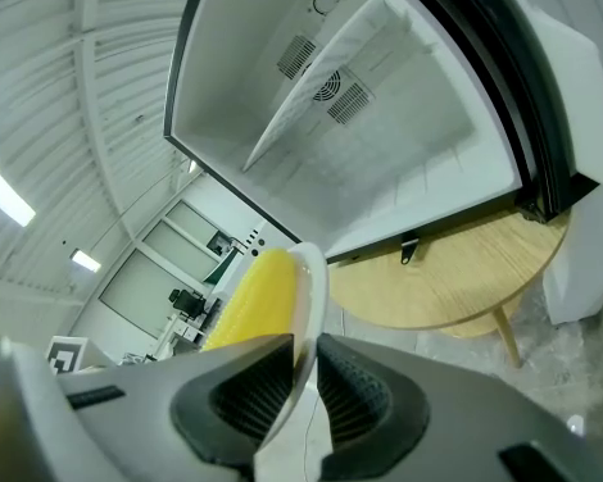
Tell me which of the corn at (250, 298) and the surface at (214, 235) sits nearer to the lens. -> Closer: the corn at (250, 298)
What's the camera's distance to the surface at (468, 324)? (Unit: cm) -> I'd say 45.8 cm.
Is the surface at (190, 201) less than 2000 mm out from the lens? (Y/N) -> N
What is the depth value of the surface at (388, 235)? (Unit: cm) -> I'd say 31.1 cm.
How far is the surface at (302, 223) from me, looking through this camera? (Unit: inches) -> 16.8 in.
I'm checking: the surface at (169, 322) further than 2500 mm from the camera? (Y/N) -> Y
